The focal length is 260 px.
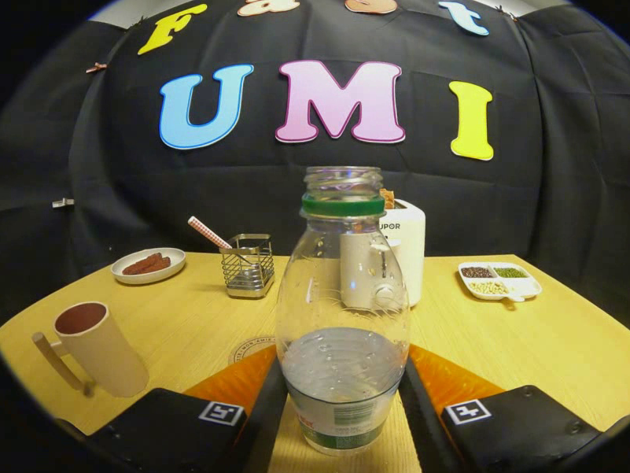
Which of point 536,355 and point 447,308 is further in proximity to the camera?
point 447,308

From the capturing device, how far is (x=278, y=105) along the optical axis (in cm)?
63.8

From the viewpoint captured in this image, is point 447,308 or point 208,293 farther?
point 208,293

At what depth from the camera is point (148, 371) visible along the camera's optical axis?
0.754ft

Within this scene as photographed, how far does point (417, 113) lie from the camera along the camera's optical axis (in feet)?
2.01

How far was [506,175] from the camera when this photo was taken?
0.63 metres

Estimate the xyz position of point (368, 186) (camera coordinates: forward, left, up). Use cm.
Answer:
(9.0, -1.9, 2.1)

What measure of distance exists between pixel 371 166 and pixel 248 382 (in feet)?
2.16

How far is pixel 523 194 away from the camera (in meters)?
0.63

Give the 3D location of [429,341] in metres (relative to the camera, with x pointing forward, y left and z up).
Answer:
(0.285, -0.146, -0.157)

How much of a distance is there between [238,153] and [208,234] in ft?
1.20

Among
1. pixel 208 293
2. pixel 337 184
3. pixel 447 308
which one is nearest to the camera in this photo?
pixel 337 184

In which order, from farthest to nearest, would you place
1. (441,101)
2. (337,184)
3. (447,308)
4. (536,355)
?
(441,101)
(447,308)
(536,355)
(337,184)

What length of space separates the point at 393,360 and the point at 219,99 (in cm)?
84.5

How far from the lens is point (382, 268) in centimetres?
9.3

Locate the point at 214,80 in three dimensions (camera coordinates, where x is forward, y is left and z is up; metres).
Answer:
(0.636, 0.343, 0.570)

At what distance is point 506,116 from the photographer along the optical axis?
0.58m

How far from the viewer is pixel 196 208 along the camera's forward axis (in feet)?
2.43

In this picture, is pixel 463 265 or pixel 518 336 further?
pixel 463 265

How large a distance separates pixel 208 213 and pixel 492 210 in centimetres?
87.4

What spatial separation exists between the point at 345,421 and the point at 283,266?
51.7cm

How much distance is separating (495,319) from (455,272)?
0.663 feet

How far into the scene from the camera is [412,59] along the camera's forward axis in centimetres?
56.9
